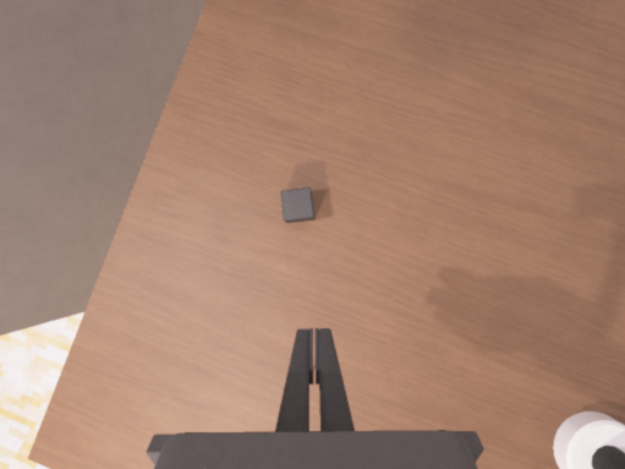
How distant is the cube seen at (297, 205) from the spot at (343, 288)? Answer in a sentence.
The distance separating the spot at (343, 288) and the cube seen at (297, 205) is roughly 120 millimetres.

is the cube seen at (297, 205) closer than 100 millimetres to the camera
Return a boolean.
False

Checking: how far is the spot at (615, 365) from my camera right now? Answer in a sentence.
The camera sees the spot at (615, 365) at a depth of 325 millimetres.

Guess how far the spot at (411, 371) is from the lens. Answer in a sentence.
Judging by eye, the spot at (411, 371) is 335 millimetres from the camera.

